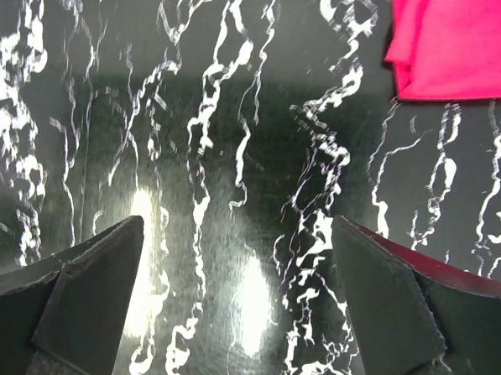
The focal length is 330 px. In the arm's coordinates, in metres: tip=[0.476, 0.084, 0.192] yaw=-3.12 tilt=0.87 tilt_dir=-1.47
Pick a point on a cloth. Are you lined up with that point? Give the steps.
Cloth: at (446, 52)
Spot straight below the gripper: (255, 200)
Error right in the image ~ 0.165 m
Error up in the image ~ 0.128 m
Image right, in the arm's axes = (cos(yaw), sin(yaw)) = (cos(-3.12), sin(-3.12)) = (-1.000, -0.022)
Image up, in the arm's axes = (-sin(yaw), cos(yaw)) = (0.022, -1.000)
Move = error right * image right + error up * image up = 0.165 * (-1.000, -0.022) + 0.128 * (0.022, -1.000) = (-0.162, -0.132) m
Target = tip + move = (0.476, 0.084) + (-0.162, -0.132) = (0.314, -0.048) m
Distance to move = sqrt((-0.162)**2 + (-0.132)**2) = 0.209 m
Lined up (within 0.02 m)? 0.209 >= 0.02, so no
